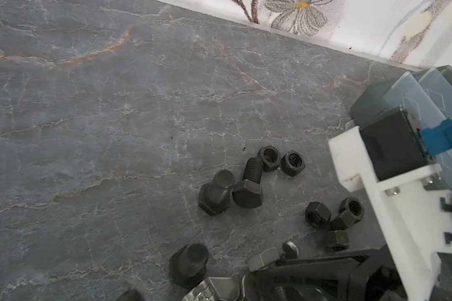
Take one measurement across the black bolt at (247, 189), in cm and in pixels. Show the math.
Physical size ~ 4.0 cm
Edges: (247, 159), (247, 208)
Size in pixels = 208 - 159 = 49 px
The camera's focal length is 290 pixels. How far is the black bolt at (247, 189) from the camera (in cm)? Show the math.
Depth = focal length * physical size / size in pixels = 290 * 4.0 / 49 = 23.7 cm
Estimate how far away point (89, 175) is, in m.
0.214
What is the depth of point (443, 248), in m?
0.143
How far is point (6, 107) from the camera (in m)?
0.217
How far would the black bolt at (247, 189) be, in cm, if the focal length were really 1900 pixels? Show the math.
Depth = focal length * physical size / size in pixels = 1900 * 4.0 / 49 = 155.1 cm
